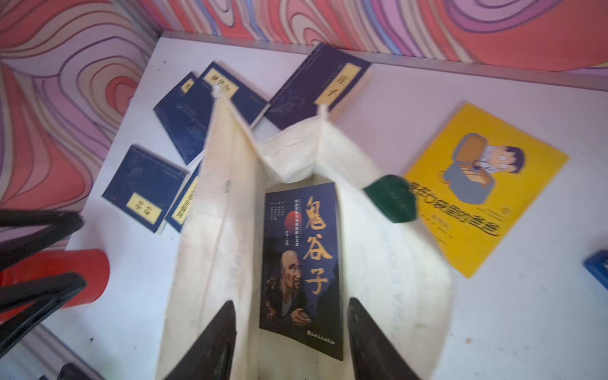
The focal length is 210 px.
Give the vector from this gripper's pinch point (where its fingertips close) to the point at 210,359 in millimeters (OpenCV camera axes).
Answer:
(-27, -1, -29)

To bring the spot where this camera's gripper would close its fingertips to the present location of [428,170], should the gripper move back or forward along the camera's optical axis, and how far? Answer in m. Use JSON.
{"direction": "forward", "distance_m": 0.249}

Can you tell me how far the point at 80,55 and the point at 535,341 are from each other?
955 mm

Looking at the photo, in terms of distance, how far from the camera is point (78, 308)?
45.2cm

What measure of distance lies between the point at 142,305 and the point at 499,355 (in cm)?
58.9

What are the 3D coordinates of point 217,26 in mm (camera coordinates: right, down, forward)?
(-188, -370, 516)

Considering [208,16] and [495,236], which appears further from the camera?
[208,16]

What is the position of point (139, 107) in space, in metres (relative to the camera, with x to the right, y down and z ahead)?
(-0.394, -0.193, 0.537)

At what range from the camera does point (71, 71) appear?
0.48 meters

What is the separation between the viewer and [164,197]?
0.46 meters

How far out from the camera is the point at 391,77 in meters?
0.40

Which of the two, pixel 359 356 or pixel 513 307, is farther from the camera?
pixel 513 307

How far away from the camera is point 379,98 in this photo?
0.40 m

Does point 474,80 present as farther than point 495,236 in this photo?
Yes

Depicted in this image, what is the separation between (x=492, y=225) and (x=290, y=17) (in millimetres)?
492

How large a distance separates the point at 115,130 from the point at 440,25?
0.77 m

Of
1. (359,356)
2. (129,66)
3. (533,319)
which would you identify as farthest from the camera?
(129,66)

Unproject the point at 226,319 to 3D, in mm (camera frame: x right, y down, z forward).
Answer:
(-26, 46, 81)

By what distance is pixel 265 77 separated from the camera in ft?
1.54

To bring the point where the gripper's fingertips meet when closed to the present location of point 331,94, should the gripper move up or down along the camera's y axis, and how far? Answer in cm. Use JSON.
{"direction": "up", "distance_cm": 21.6}

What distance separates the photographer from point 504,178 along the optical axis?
31.6 cm

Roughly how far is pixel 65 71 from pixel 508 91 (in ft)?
2.87

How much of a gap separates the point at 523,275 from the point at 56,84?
35.91 inches

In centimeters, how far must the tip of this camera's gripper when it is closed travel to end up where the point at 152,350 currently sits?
46.1

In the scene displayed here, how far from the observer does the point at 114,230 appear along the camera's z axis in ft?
1.55

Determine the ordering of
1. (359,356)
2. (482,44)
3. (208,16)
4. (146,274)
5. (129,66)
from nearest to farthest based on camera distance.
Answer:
(359,356) → (482,44) → (146,274) → (208,16) → (129,66)

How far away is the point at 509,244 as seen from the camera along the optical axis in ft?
1.01
